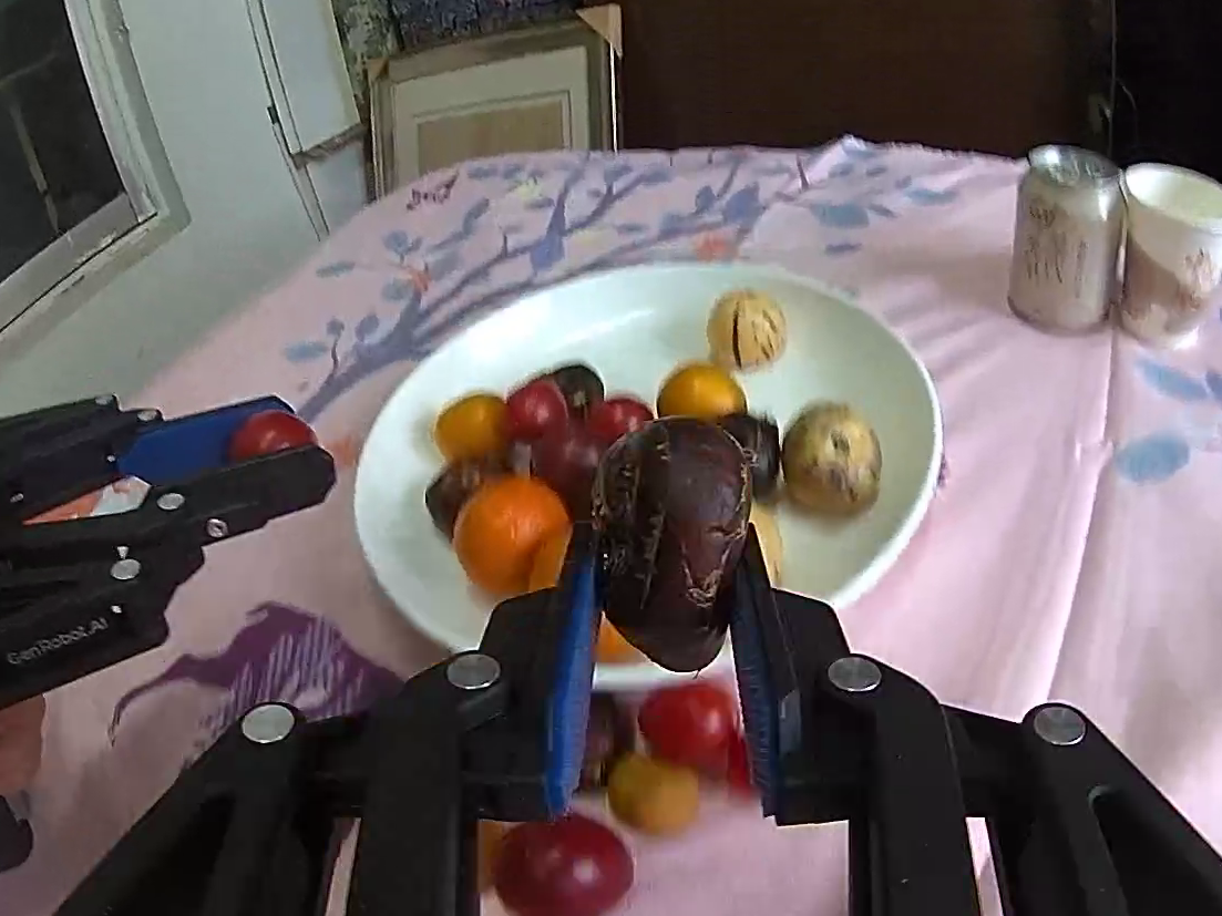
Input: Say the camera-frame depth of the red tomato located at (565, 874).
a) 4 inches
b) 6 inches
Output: b
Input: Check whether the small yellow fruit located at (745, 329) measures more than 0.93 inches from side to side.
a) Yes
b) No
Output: a
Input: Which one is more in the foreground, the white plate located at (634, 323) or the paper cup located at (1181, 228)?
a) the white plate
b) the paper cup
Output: b
